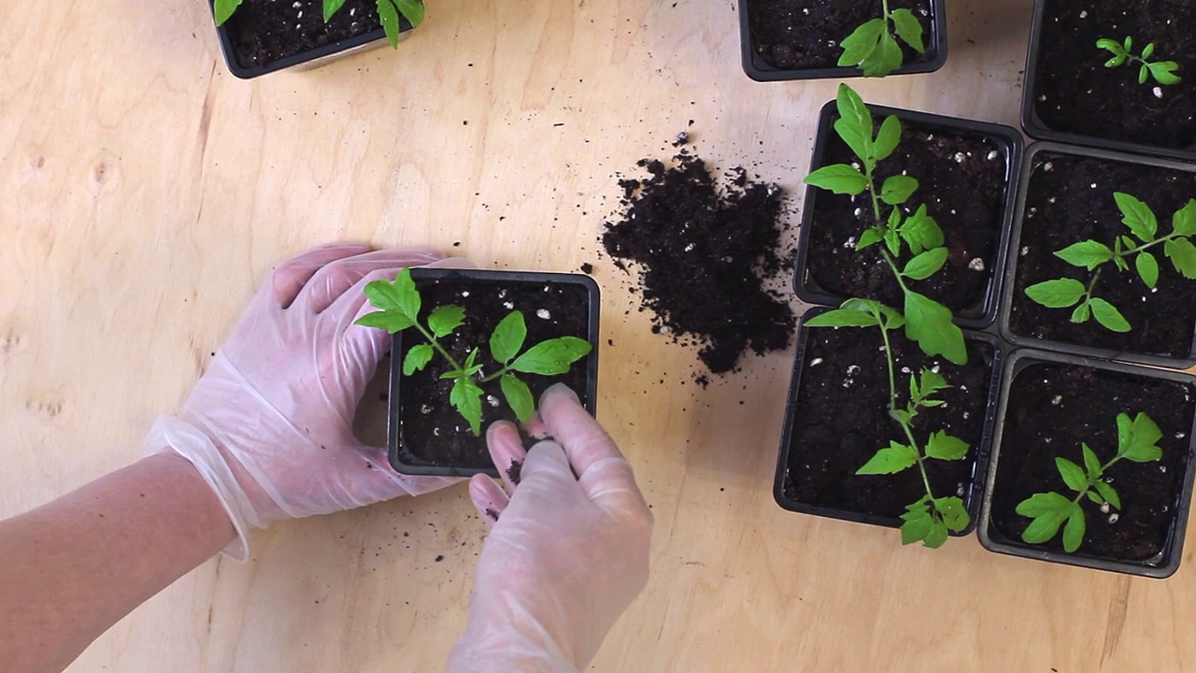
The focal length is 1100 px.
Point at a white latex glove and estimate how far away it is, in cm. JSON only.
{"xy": [294, 396], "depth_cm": 50.1}
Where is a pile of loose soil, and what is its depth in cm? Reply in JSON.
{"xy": [704, 258], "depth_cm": 50.9}
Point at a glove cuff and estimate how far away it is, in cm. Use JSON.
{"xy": [209, 473], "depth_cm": 49.4}
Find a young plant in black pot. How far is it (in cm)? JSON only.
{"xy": [478, 356], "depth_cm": 45.1}
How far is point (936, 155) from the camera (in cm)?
46.6
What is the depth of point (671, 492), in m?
0.52
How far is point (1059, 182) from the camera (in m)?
0.47
